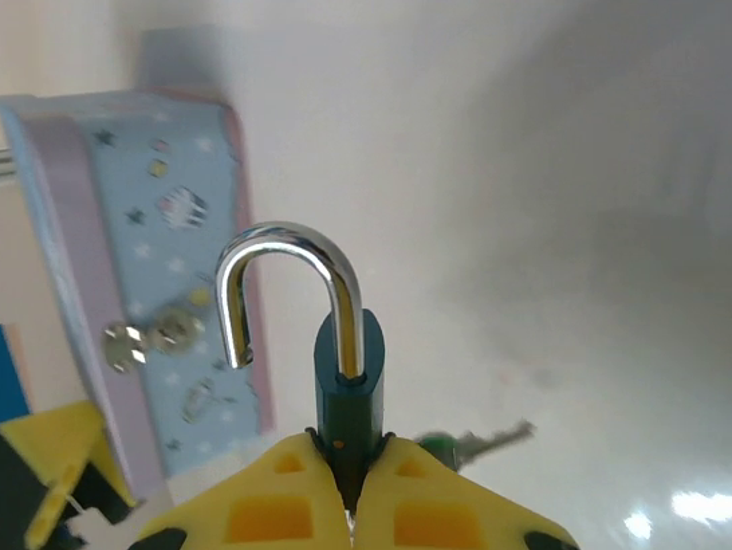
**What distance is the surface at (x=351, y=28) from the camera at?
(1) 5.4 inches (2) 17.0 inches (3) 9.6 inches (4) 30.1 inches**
1

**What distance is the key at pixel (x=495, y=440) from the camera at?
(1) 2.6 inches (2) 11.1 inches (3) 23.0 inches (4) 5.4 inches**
4

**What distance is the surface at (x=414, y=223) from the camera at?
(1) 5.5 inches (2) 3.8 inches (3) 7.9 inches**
1

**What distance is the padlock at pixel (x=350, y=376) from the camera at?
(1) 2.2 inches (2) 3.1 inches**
2

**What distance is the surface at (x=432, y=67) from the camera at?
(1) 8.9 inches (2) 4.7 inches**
2

